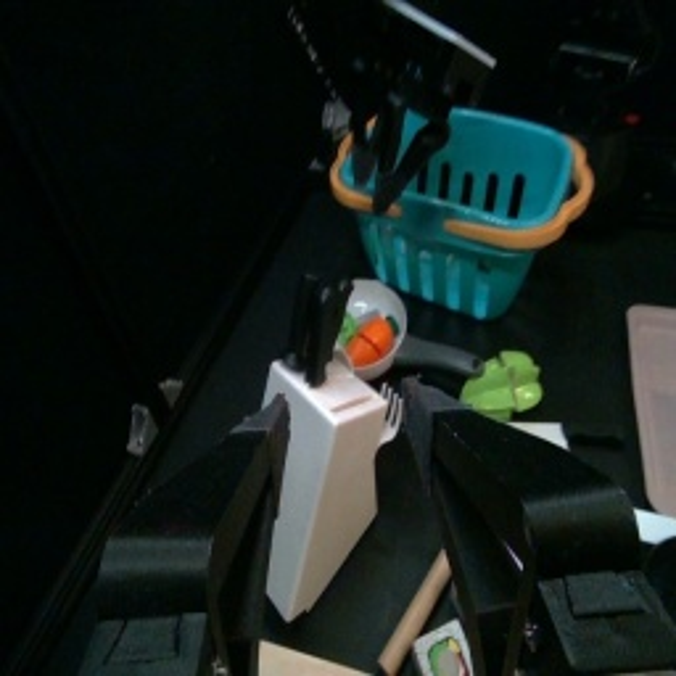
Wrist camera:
[request] When you look at this photo, can you tell me which of the two, the spot at [146, 347] or the white knife block located at [323, 492], is positioned farther away from the camera that took it?
[reply] the spot at [146, 347]
[request] Check the photo: how much farther is the spot at [223, 268] than the spot at [159, 600]? Answer in cm.
[reply] roughly 39.6 centimeters
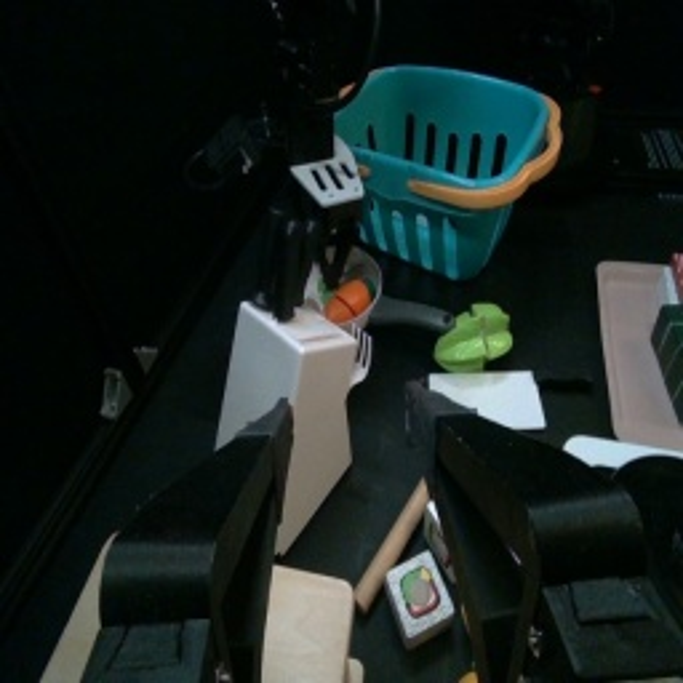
[request] When you look at this photo, can you tell me which of the two, the yellow-green toy located at [476, 334] or the spot at [462, 273], is positioned farther away from the camera that took it?
[reply] the spot at [462, 273]
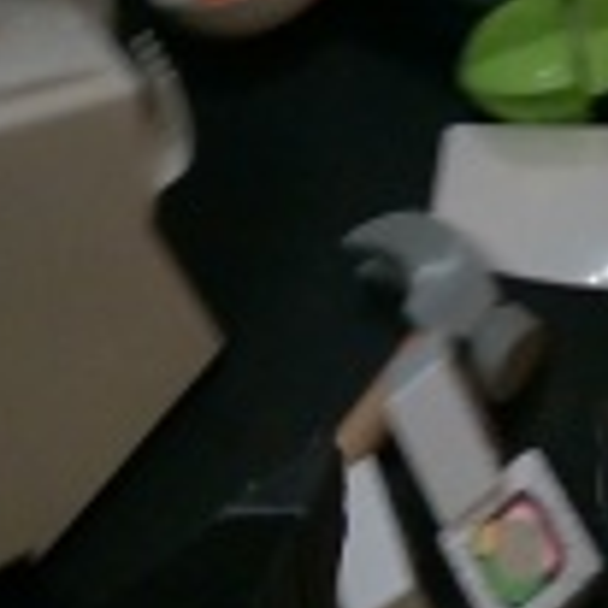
[request] When you look at this photo, can you tell me which of the two, the spot at [363, 374] or the spot at [522, 510], is positioned farther away from the camera that took it?
[reply] the spot at [363, 374]
